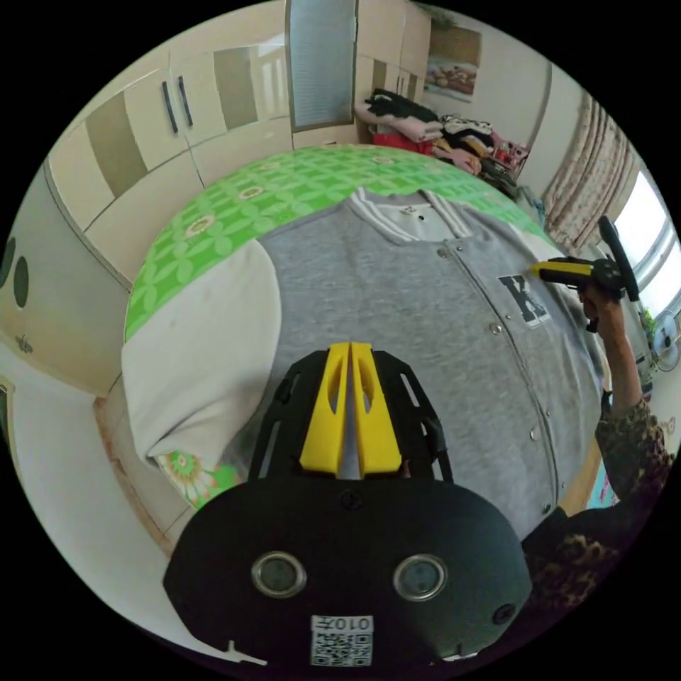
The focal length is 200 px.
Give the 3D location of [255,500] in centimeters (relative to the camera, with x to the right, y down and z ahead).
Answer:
(-2.6, 4.5, 4.5)

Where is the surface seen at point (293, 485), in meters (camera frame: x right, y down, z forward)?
(-0.015, 0.041, 0.050)

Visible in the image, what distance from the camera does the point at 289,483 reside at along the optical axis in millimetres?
51

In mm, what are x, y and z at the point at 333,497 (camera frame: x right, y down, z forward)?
(-3, 42, 47)

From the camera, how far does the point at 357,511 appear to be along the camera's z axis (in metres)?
0.044

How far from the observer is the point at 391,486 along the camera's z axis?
0.049 m

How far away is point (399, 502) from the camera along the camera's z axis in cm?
4.5

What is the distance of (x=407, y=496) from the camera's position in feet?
0.151

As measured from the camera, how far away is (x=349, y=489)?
4.9 cm

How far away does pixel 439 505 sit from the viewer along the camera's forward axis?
42 millimetres

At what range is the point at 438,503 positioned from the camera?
43mm

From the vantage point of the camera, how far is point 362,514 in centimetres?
4.3
